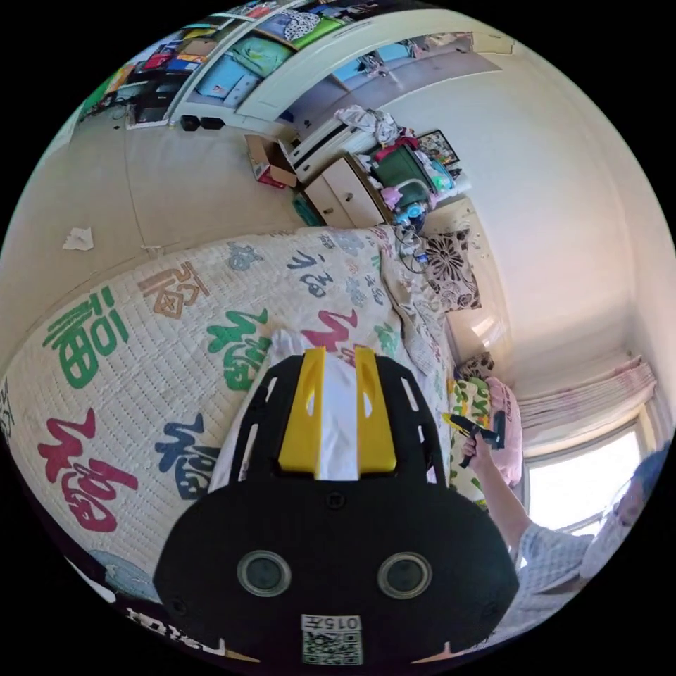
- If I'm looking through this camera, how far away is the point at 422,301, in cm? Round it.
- 105 cm
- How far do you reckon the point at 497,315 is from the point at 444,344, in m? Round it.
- 0.75 m
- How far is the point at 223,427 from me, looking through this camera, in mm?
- 197 mm
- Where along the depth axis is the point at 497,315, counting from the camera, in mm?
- 1492 mm
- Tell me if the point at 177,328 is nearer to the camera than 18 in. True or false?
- true
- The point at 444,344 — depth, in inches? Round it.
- 53 in
